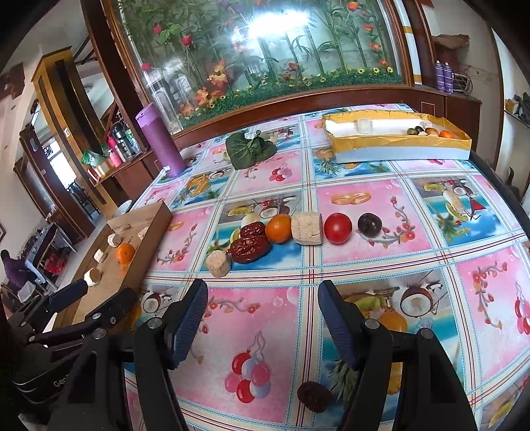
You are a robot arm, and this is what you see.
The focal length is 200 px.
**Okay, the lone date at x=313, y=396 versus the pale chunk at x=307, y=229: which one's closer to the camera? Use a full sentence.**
Measured from the camera, the closer of the lone date at x=313, y=396 and the pale chunk at x=307, y=229 is the lone date.

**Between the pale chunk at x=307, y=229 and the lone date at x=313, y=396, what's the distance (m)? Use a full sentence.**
In the real scene, the pale chunk at x=307, y=229 and the lone date at x=313, y=396 are separated by 0.152 meters, point to point.

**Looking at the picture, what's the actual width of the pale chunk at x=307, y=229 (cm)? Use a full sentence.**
To grasp the pale chunk at x=307, y=229, the gripper must open about 3.2 centimeters.

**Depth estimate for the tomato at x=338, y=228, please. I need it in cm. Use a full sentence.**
In camera coordinates, the tomato at x=338, y=228 has a depth of 19.0 centimeters.

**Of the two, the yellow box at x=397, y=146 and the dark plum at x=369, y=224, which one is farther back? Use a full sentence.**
Given the yellow box at x=397, y=146 and the dark plum at x=369, y=224, the farther one from the lens is the yellow box.

